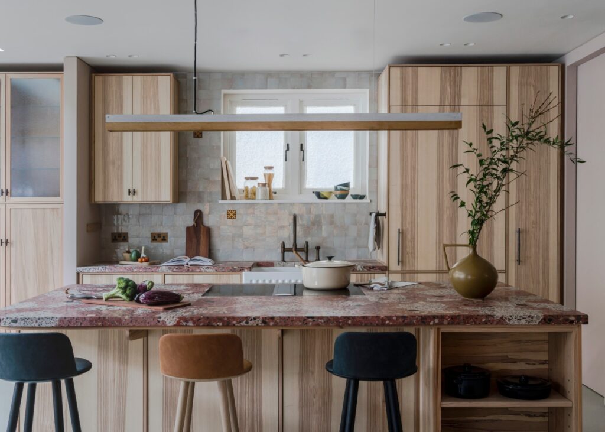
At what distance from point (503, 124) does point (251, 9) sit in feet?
7.40

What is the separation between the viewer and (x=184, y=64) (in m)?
4.72

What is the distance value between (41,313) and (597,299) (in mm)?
3797

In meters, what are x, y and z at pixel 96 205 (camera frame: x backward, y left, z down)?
(-4.93, 1.87, -0.09)

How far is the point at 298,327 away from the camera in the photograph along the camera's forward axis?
2.33 m

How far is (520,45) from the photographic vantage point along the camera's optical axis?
4.23 m

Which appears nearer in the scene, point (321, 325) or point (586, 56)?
point (321, 325)

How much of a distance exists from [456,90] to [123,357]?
3232 millimetres

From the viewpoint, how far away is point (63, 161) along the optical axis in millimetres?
4562

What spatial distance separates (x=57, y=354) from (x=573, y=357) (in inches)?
87.4

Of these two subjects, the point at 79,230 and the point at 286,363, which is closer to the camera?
the point at 286,363

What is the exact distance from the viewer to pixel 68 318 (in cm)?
231

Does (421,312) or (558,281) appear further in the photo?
(558,281)

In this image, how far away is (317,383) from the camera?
268cm

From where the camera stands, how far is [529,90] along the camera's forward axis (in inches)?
174

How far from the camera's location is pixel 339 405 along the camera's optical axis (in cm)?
269

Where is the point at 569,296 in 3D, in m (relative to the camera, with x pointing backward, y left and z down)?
(-4.43, -2.18, 0.66)

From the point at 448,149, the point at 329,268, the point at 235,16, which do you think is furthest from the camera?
the point at 448,149

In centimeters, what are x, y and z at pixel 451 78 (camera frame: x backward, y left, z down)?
(-440, -121, -112)

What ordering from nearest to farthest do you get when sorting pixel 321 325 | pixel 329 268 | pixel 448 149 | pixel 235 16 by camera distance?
1. pixel 321 325
2. pixel 329 268
3. pixel 235 16
4. pixel 448 149

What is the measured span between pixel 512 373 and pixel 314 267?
1.12m

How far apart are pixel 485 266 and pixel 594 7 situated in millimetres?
1983

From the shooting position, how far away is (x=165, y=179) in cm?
468
